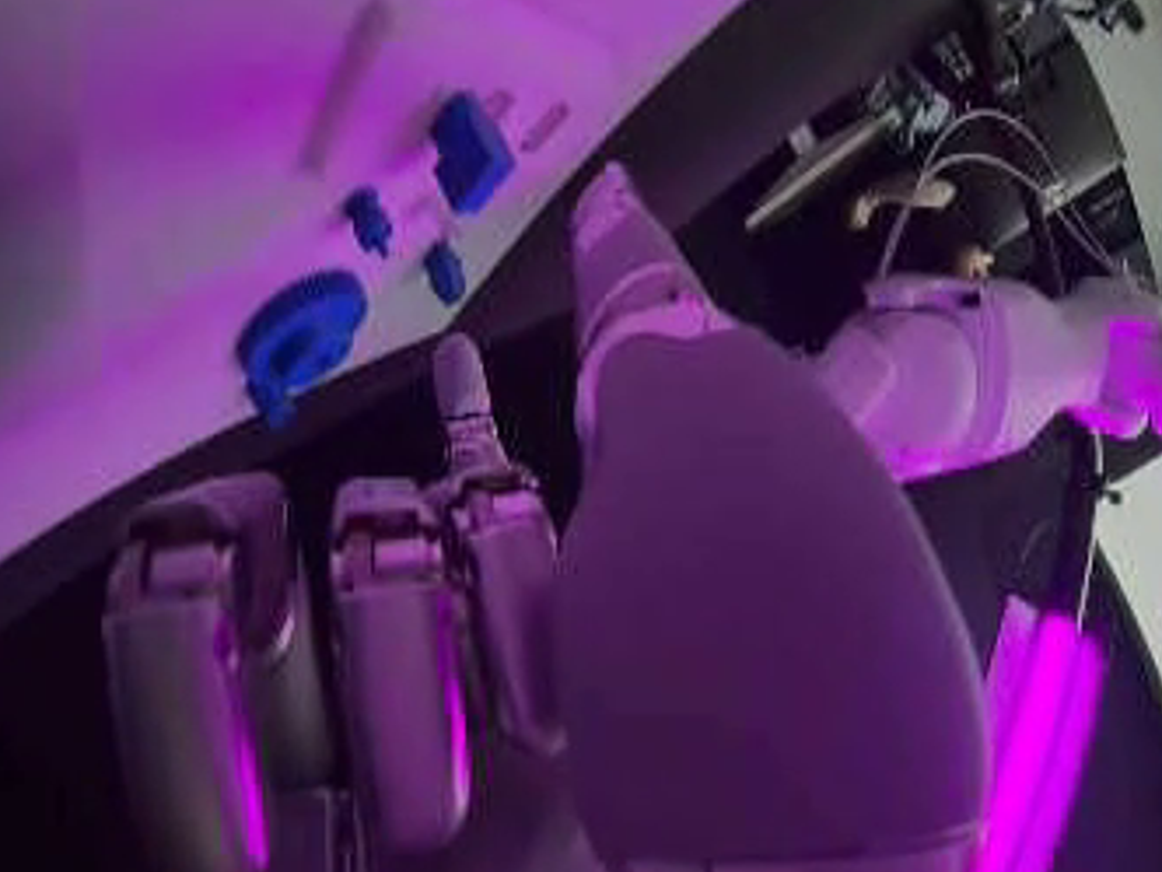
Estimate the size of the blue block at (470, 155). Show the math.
True size ≈ 3.2 cm
Opposite edges: (448, 101), (489, 201)
Size in the image = √((489 − 448)² + (201 − 101)²) = 108 px
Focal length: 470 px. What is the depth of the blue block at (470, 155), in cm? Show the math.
Depth = focal length × true size / size in the image = 470 × 3.2 / 108 = 13.9 cm
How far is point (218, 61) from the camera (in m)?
0.070
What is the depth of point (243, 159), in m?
0.097
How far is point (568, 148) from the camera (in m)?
0.225
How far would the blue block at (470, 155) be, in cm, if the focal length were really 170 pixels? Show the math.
Depth = focal length × true size / size in the image = 170 × 3.2 / 108 = 5.0 cm
